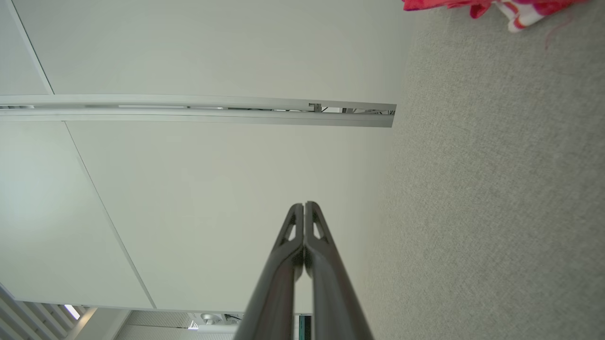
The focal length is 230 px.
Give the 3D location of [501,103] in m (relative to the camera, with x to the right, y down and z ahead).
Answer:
(0.141, -0.061, 0.160)

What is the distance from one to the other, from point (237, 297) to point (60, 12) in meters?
1.11

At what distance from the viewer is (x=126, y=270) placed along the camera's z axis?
3.124 ft

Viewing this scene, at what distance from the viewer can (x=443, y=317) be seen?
8.42 inches

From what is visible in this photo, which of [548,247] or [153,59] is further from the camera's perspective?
[153,59]

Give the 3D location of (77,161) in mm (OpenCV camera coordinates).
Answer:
(-688, -83, 693)

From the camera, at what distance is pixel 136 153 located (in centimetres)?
68.4

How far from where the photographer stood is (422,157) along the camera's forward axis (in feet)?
0.88

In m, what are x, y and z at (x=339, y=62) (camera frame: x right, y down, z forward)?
(0.091, -0.311, 0.569)

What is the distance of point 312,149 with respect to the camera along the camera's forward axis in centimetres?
66.8

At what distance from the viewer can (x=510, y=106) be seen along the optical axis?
153 mm

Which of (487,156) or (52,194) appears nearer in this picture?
(487,156)

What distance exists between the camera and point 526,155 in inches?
5.53

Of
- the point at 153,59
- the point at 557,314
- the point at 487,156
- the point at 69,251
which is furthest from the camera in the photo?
the point at 69,251

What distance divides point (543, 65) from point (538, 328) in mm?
156

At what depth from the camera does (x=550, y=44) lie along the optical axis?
0.13m

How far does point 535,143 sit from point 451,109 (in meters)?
0.10

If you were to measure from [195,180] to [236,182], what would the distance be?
12.9 centimetres

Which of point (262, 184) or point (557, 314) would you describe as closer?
point (557, 314)

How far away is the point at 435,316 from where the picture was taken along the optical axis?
0.23 metres

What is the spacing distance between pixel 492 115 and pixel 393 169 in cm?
19.6

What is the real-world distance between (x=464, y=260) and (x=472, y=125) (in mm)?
112

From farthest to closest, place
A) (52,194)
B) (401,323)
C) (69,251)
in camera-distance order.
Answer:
1. (69,251)
2. (52,194)
3. (401,323)
